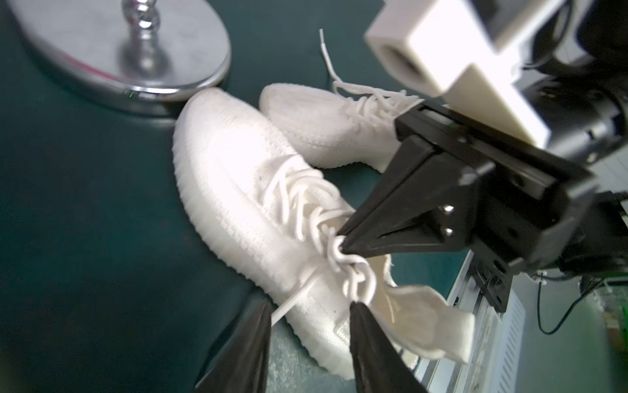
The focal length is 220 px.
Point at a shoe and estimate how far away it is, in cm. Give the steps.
Position in the image: (265, 209)
Edges: (268, 293), (350, 207)
Span in pixels = √((350 − 268)² + (293 − 207)²) = 119 px
Actual span ≈ 8.0 cm
Depth = focal length × actual span / span in pixels = 220 × 8.0 / 119 = 14.8 cm
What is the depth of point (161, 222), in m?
0.150
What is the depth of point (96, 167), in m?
0.143
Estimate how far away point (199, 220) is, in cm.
14.9
